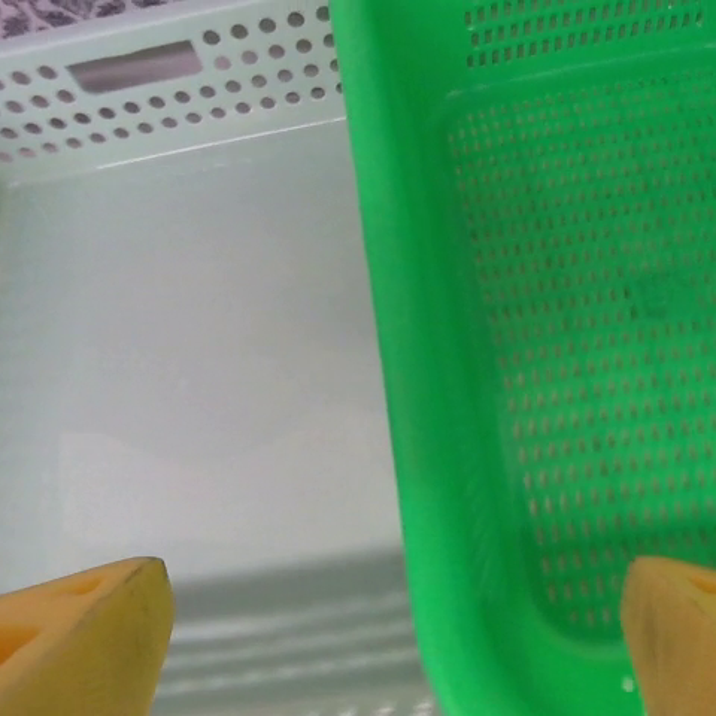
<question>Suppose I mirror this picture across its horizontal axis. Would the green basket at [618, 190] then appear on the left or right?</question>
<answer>Right.</answer>
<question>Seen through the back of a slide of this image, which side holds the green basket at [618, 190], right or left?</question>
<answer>Left.</answer>
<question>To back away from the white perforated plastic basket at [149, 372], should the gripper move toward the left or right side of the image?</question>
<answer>Right.</answer>
